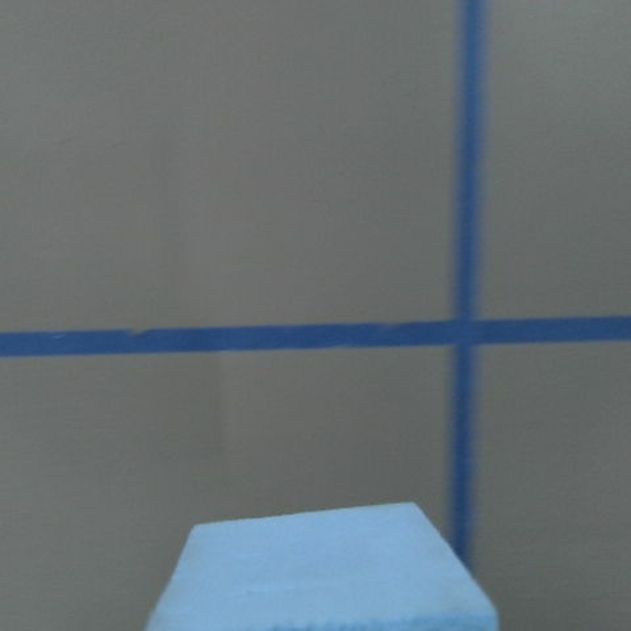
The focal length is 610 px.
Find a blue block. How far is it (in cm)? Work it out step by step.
Pixel: (371, 568)
Edges: (176, 567), (463, 567)
Apparent size = 463 − 176 = 287 px
Actual size ≈ 6.5 cm
Depth = focal length × actual size ÷ apparent size = 610 × 6.5 ÷ 287 = 13.8 cm
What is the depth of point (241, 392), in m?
0.253
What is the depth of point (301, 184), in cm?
25.1
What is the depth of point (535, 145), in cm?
25.0
